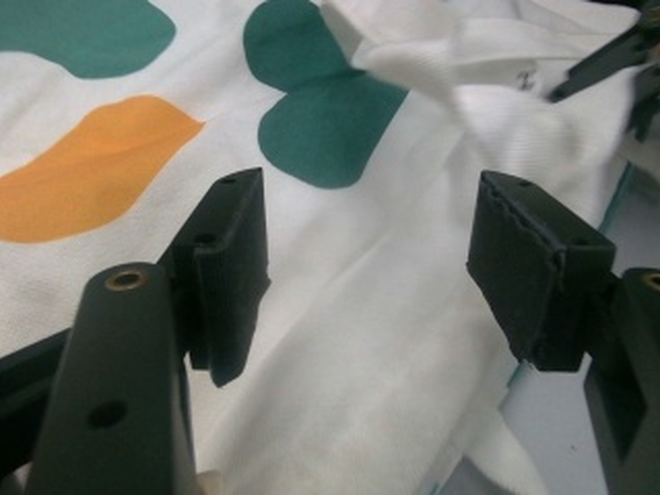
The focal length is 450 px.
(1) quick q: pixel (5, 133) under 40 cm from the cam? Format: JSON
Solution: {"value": true}
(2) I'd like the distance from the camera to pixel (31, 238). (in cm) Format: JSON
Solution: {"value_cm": 14.2}
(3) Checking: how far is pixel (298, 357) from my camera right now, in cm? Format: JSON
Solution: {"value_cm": 14.8}
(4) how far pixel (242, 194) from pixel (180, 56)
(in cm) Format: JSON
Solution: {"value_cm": 15.1}
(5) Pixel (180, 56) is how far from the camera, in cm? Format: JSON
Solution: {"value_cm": 21.6}
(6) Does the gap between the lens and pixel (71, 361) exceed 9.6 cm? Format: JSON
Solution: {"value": false}
